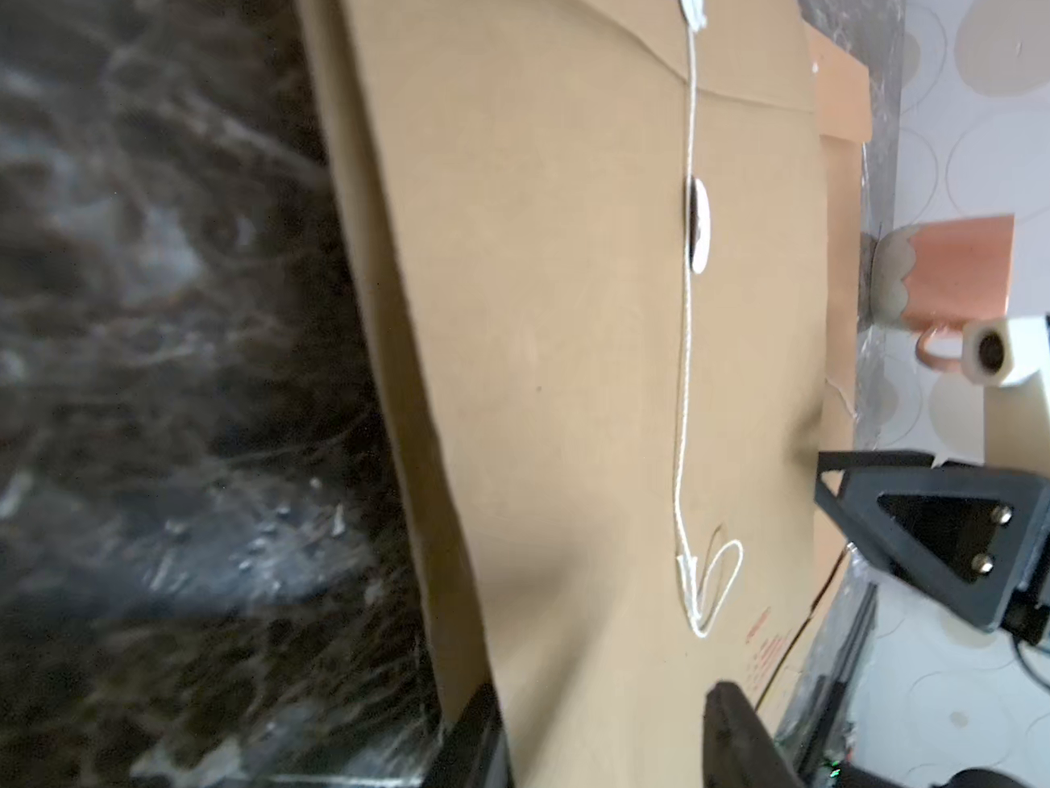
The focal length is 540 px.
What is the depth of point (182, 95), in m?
0.066
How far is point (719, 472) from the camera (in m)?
0.186
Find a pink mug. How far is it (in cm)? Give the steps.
Position in the image: (937, 266)
Opposite edges: (942, 222), (942, 370)
Span in the image = 370 - 222 = 148 px
True span: about 11.0 cm
Depth = focal length * true span / span in the image = 540 * 11.0 / 148 = 40.1 cm
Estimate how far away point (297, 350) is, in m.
0.079
